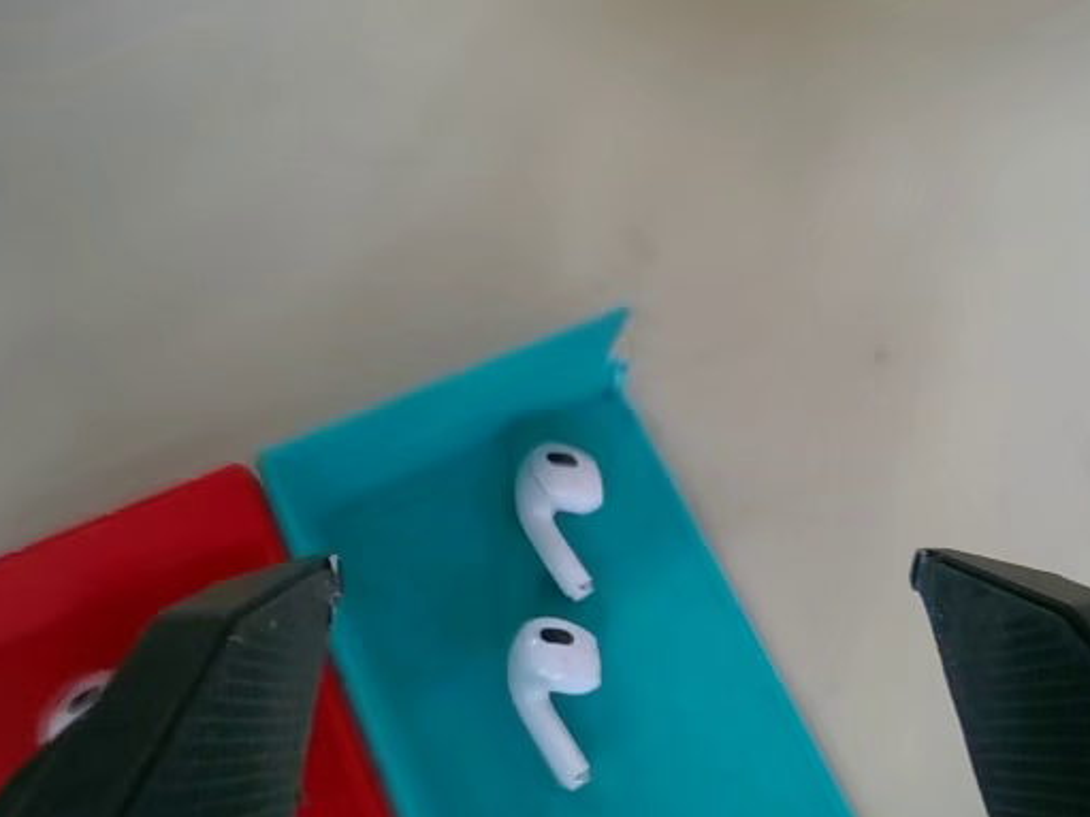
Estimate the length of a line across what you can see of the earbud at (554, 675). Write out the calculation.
Real span ≈ 3.2 cm
Endpoints: (554, 619), (554, 775)
Span in the image = 775 - 619 = 156 px
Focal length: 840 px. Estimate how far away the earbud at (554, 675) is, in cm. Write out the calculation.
Distance = focal length × real span / span in the image = 840 × 3.2 / 156 = 17.2 cm
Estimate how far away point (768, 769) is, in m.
0.18
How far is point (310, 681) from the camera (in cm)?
9.5
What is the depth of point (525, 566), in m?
0.20
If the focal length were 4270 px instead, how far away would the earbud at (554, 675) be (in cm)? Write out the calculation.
Distance = focal length × real span / span in the image = 4270 × 3.2 / 156 = 87.6 cm
